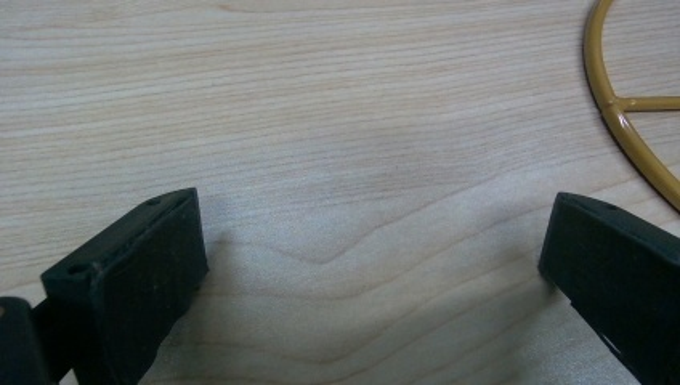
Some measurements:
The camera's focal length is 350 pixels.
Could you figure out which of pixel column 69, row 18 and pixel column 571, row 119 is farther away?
Pixel column 69, row 18
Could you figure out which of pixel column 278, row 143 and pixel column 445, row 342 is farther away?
Pixel column 278, row 143
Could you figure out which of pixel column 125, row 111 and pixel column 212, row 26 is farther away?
Pixel column 212, row 26
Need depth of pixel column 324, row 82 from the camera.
~0.136 metres
